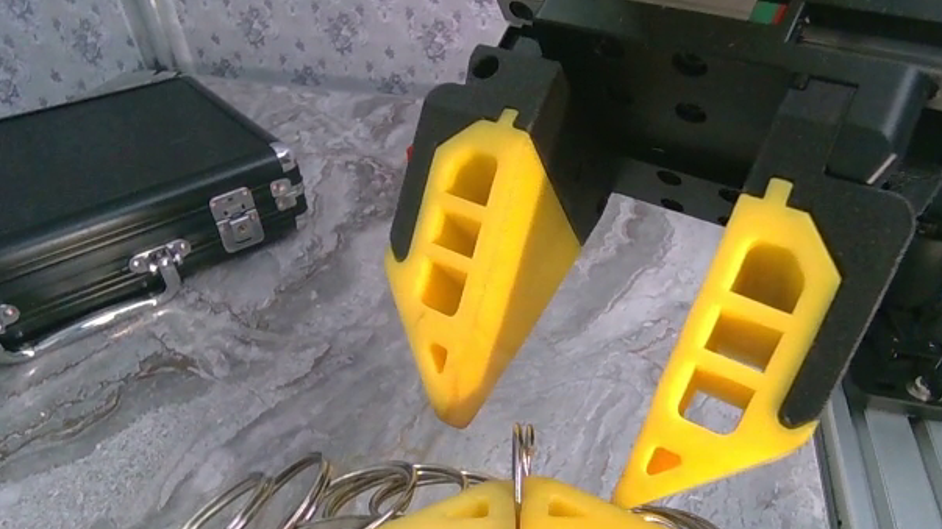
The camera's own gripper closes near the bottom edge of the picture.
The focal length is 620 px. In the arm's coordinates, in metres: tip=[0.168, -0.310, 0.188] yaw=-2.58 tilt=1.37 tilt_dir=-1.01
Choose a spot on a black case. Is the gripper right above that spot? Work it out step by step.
Black case: pixel (116, 175)
Where the gripper would land: below the image
Error right in the image: about -0.250 m
Error up in the image: about 0.291 m
Image right, in the arm's axes = (cos(yaw), sin(yaw)) = (cos(-2.58), sin(-2.58)) = (-0.846, -0.533)
Image up, in the arm's axes = (-sin(yaw), cos(yaw)) = (0.533, -0.846)
Move = error right * image right + error up * image up = -0.250 * (-0.846, -0.533) + 0.291 * (0.533, -0.846) = (0.367, -0.113) m
Goal = tip + move = (0.168, -0.310) + (0.367, -0.113) = (0.535, -0.423) m
Distance to move = sqrt(0.367^2 + (-0.113)^2) = 0.384 m
Lined up (within 0.02 m)? 0.384 >= 0.02, so no
